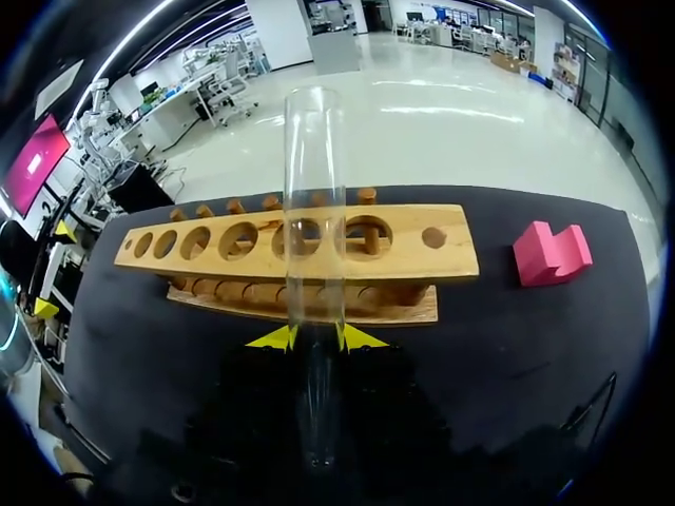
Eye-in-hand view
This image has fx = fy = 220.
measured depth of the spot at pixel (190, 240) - 0.11 m
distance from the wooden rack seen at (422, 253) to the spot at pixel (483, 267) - 0.11 m
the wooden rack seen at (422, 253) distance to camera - 0.08 m
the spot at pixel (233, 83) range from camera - 2.12 m
